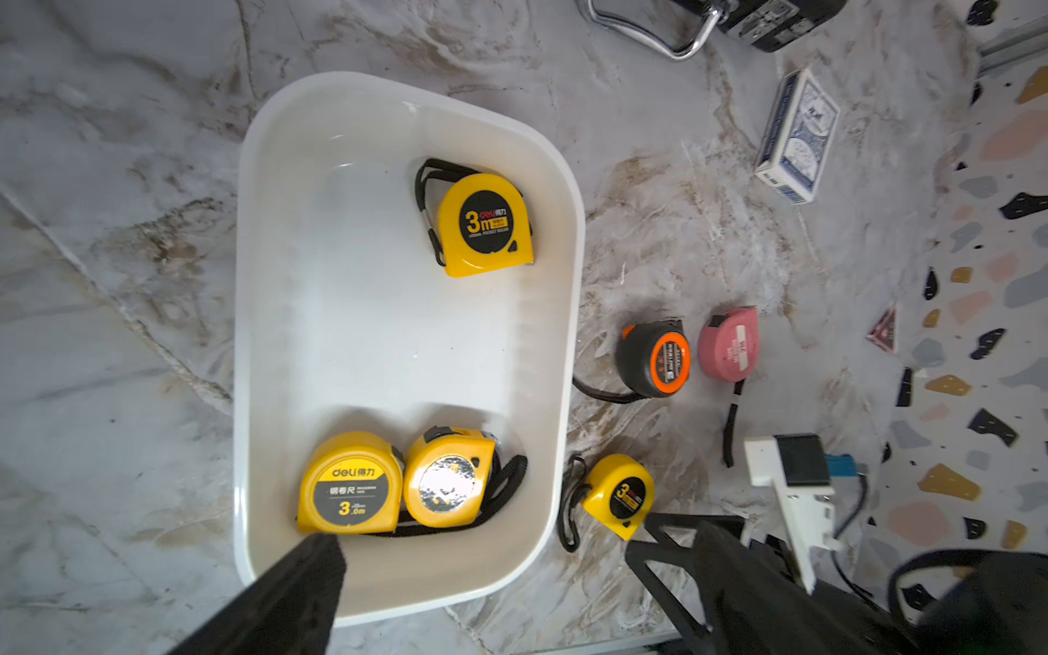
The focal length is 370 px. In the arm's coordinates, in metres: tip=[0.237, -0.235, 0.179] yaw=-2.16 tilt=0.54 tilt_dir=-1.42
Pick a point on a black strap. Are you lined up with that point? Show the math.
Black strap: pixel (573, 492)
Going straight down, the gripper lands at: (417, 395)
Error right in the image ≈ 0.119 m
Error up in the image ≈ -0.086 m
Image right, in the arm's axes = (cos(yaw), sin(yaw)) = (cos(-2.16), sin(-2.16)) = (-0.556, -0.831)
Image up, in the arm's axes = (-sin(yaw), cos(yaw)) = (0.831, -0.556)
Move = error right × image right + error up × image up = 0.119 × (-0.556, -0.831) + (-0.086) × (0.831, -0.556) = (-0.138, -0.051) m
New position = tip + move = (0.237, -0.235) + (-0.138, -0.051) = (0.099, -0.286) m
Distance to move = √((-0.138)² + (-0.051)²) = 0.147 m
Lined up (within 0.02 m)? 0.147 ≥ 0.02, so no
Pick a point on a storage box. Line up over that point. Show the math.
Storage box: pixel (805, 114)
Going straight down, the gripper lands at: (417, 395)
Error right in the image ≈ 0.349 m
Error up in the image ≈ 0.215 m
Image right, in the arm's axes = (cos(yaw), sin(yaw)) = (cos(-2.16), sin(-2.16)) = (-0.556, -0.831)
Image up, in the arm's axes = (-sin(yaw), cos(yaw)) = (0.831, -0.556)
Move = error right × image right + error up × image up = 0.349 × (-0.556, -0.831) + 0.215 × (0.831, -0.556) = (-0.015, -0.410) m
New position = tip + move = (0.237, -0.235) + (-0.015, -0.410) = (0.222, -0.645) m
Distance to move = √((-0.015)² + (-0.410)²) = 0.410 m
Lined up to begin with (within 0.02 m)? 0.410 ≥ 0.02, so no
